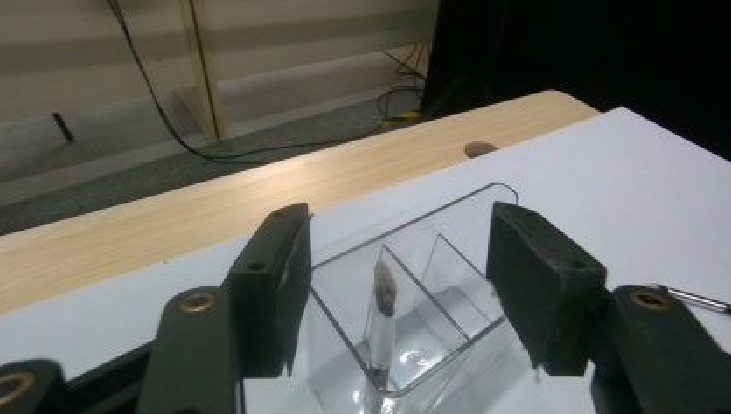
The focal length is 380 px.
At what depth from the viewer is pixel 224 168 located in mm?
1383

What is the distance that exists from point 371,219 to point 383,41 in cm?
150.8

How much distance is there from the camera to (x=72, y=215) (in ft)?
3.814

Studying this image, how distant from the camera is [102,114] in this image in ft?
4.985

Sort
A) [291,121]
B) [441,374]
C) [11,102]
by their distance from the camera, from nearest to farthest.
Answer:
[441,374] < [11,102] < [291,121]

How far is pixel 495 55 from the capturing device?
1.379 metres

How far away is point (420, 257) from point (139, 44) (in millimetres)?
1235

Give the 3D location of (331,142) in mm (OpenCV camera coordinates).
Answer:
(-141, -267, 1571)

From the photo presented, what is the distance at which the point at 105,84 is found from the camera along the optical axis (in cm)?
110.7

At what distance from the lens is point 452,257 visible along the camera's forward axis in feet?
0.669

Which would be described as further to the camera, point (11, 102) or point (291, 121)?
point (291, 121)

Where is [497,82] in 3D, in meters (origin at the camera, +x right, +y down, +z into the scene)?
(0.493, -0.464, 1.415)

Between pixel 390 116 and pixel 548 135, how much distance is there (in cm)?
136.3

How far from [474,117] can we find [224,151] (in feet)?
3.831

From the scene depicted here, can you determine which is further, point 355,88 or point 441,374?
point 355,88

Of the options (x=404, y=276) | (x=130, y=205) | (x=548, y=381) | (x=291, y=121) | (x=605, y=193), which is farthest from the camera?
(x=291, y=121)

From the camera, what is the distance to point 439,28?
4.134 feet

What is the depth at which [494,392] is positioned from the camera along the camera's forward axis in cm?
22.9

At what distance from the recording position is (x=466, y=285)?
0.199 meters

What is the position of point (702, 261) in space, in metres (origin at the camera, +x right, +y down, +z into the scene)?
(0.294, 0.047, 0.329)

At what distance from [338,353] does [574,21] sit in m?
1.254

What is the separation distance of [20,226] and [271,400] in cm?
132.7

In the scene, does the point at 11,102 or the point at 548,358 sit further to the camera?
the point at 11,102
